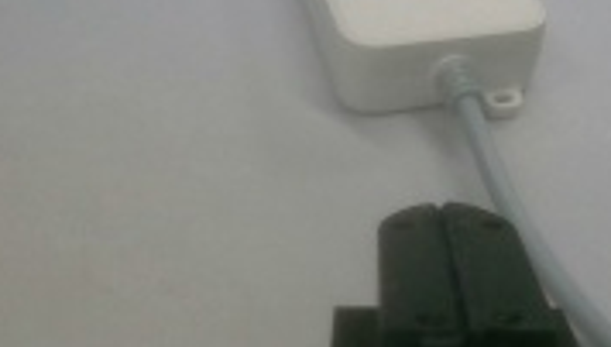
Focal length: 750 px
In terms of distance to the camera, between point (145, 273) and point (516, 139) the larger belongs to point (516, 139).
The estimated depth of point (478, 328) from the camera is 0.079 metres.
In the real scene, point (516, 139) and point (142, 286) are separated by 0.127 metres, point to point.
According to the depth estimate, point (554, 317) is 0.083 metres from the camera.
